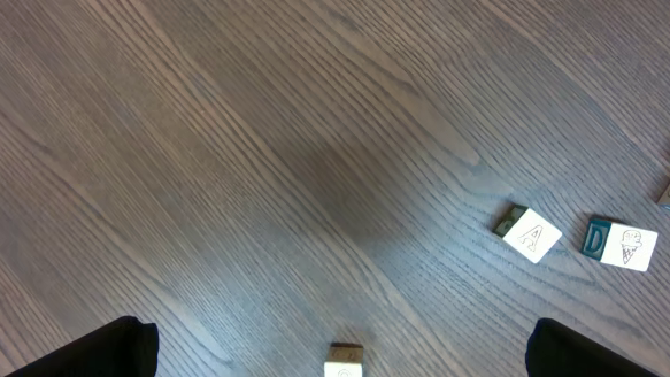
Question: In a straight line, how far is the stray cube seen at (526, 231) from the fingertips? [cm] No need to be exact. Reply in plain English.
Answer: Distance is 23 centimeters.

Question: how far from the small pale cube seen at (343, 366) are the gripper tips right now
[cm] No need to be exact. Reply in plain English.
Answer: About 23 centimeters from the small pale cube seen at (343, 366).

